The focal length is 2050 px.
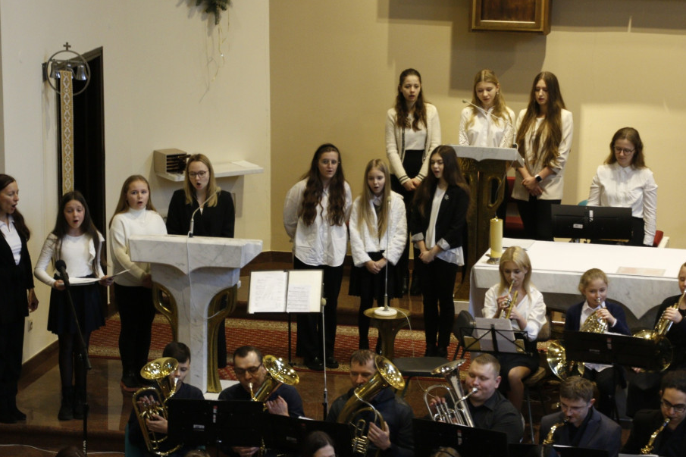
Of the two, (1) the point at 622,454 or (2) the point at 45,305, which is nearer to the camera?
(1) the point at 622,454

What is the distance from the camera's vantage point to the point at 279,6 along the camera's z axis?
62.4ft

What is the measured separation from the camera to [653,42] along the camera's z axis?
17.8 meters

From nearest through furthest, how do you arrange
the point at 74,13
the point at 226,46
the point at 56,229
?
the point at 56,229, the point at 74,13, the point at 226,46

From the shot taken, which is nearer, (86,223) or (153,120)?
(86,223)

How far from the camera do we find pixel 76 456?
950 cm

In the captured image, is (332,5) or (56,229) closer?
(56,229)

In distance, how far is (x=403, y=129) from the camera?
1700 centimetres

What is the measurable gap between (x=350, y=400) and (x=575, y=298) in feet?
9.92

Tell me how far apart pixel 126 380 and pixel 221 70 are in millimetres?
5369

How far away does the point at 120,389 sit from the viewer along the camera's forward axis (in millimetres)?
13903

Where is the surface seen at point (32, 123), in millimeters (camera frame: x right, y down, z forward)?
(-2154, -727, 14234)

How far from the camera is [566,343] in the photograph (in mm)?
11129

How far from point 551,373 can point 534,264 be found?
46.6 inches

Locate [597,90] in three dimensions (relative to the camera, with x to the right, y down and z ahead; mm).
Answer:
(2255, -1221, 18119)

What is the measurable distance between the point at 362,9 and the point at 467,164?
323cm

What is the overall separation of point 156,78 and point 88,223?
477 centimetres

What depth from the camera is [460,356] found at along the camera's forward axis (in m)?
14.7

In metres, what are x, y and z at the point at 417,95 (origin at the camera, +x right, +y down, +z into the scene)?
(0.61, -1.09, 16.75)

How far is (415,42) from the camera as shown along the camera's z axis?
18593 millimetres

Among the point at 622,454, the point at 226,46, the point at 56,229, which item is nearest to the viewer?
the point at 622,454

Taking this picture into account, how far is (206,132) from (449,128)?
7.28ft

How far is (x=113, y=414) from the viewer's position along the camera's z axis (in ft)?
42.8
